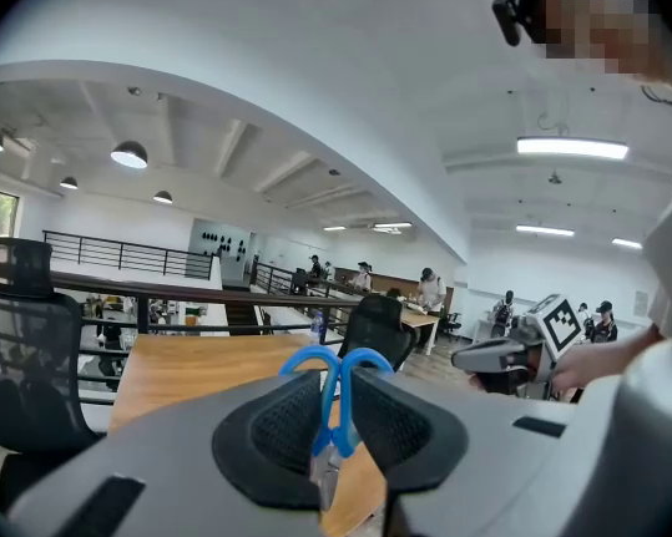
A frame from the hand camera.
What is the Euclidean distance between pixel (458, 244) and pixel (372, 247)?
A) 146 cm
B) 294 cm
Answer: B
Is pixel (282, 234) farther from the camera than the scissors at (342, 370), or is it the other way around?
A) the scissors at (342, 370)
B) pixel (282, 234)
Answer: B
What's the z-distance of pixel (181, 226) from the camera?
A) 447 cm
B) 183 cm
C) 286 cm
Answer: A
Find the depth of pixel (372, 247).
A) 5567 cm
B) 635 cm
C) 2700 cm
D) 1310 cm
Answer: B
